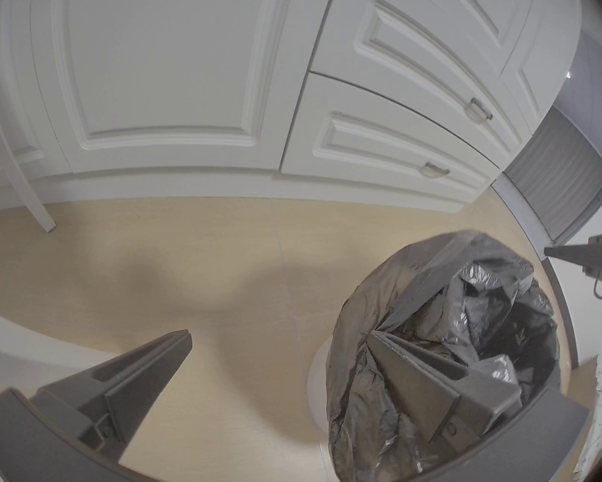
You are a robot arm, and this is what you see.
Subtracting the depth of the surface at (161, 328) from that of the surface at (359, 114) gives 71 mm.
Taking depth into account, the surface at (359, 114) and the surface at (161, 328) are 452 mm apart.
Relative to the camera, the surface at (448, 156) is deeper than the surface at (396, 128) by 88 mm.
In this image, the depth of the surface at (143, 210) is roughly 304 mm.
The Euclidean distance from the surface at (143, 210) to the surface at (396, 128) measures 517 mm.
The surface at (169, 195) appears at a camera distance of 334 mm.
